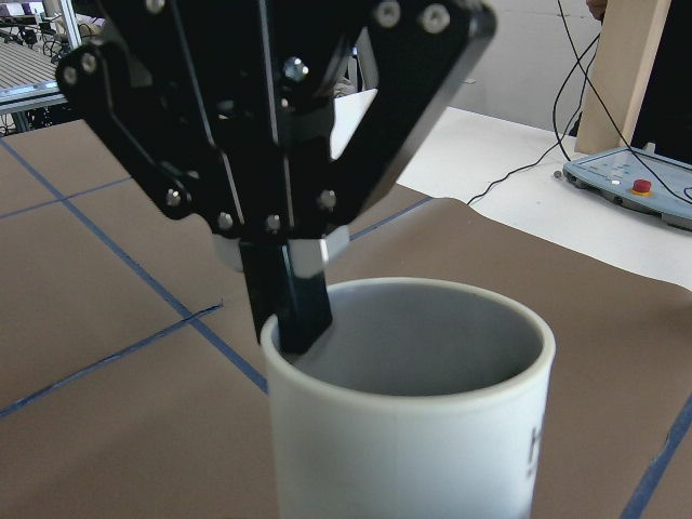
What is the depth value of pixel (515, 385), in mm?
It's 141 mm away.
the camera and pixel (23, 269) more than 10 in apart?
Yes.
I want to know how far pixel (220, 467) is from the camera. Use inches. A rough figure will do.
About 15 in.
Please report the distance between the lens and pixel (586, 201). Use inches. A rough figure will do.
Estimated at 37 in.
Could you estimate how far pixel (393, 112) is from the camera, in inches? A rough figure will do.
It's 5 in away.
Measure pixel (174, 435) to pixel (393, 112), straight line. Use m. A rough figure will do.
Around 0.35 m, point to point.
